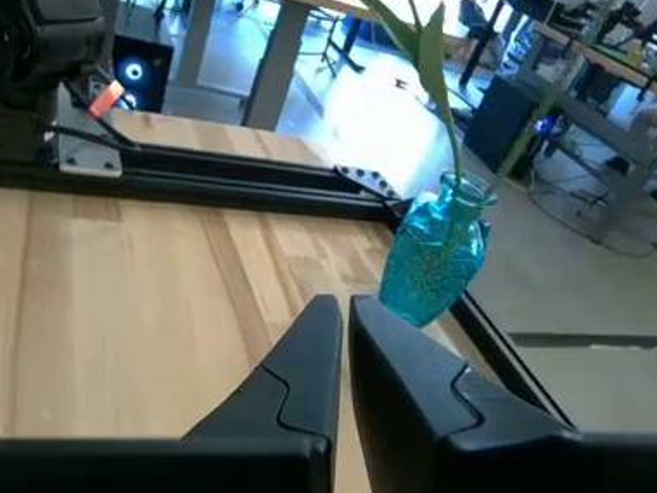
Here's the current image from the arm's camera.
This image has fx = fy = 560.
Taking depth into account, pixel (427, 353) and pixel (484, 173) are 341.8 centimeters apart.
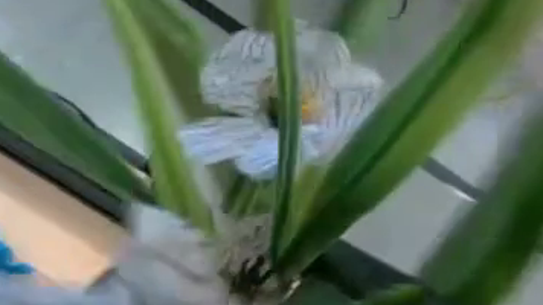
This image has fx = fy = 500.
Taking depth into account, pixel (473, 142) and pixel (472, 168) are 11.7 centimeters apart.
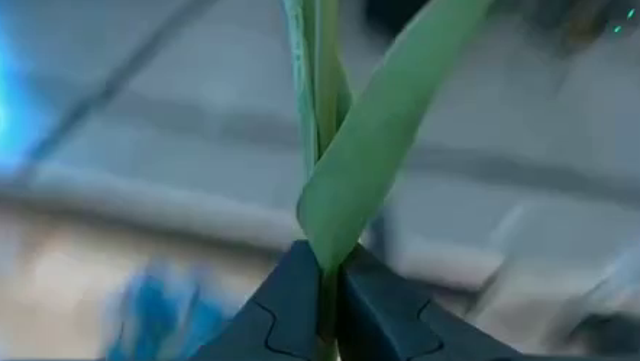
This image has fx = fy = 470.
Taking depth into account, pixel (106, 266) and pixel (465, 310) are 26.8 centimeters apart.
